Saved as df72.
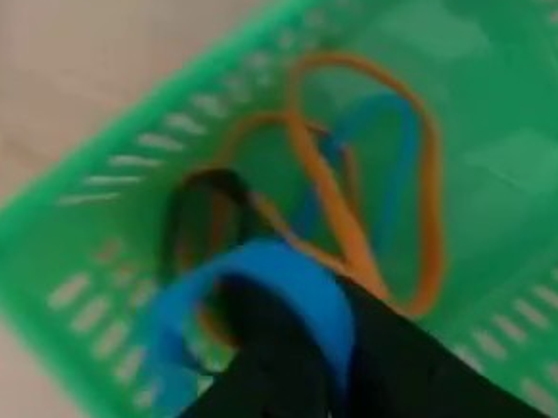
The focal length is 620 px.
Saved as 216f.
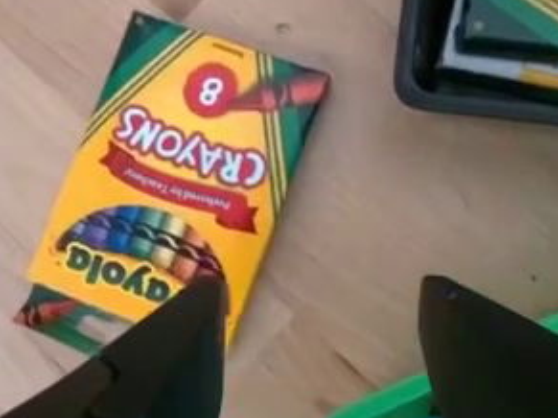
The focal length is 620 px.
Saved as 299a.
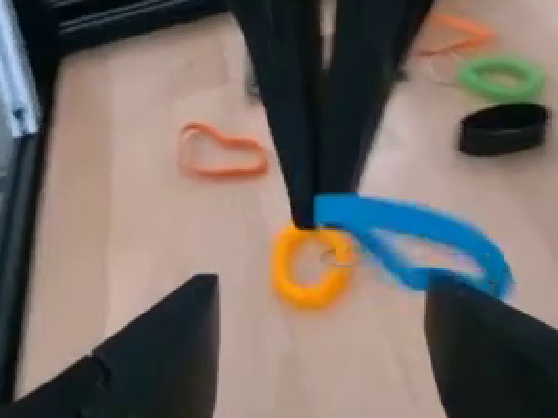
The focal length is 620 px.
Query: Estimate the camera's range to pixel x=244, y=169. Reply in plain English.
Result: Maybe 0.394 metres.
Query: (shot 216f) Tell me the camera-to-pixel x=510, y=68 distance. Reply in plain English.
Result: 0.190 metres or so.
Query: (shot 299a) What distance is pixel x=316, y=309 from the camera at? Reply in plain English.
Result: Close to 0.318 metres.
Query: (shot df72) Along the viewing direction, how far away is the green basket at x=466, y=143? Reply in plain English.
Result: It's roughly 0.175 metres from the lens.
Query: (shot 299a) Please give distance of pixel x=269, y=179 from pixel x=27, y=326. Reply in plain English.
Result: Best guess: 0.164 metres.
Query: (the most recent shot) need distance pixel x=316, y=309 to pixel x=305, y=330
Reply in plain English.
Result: approx 0.013 metres
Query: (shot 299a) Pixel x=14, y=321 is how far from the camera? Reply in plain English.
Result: About 0.350 metres from the camera.
